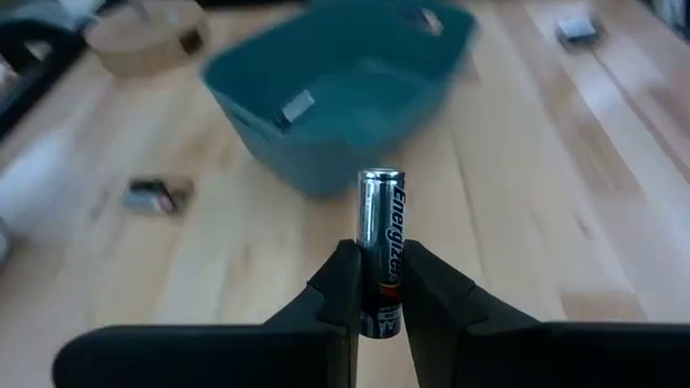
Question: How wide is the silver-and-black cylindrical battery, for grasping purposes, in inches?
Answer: 0.4 inches

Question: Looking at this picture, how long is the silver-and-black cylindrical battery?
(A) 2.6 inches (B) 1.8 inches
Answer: B

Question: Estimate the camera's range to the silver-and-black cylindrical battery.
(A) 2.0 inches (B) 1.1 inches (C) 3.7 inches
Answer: C

